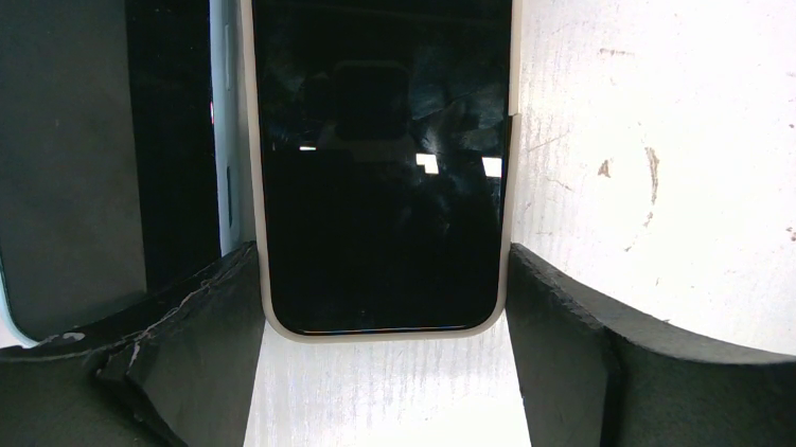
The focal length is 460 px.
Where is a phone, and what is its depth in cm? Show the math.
Pixel: (381, 20)
Edges: (250, 139), (513, 139)
Apparent size = 513 - 250 = 263 px
Actual size ≈ 7.4 cm
Depth = focal length × actual size / apparent size = 460 × 7.4 / 263 = 12.9 cm
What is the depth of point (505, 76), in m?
0.129
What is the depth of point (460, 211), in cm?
13.5
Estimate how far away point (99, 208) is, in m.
0.136
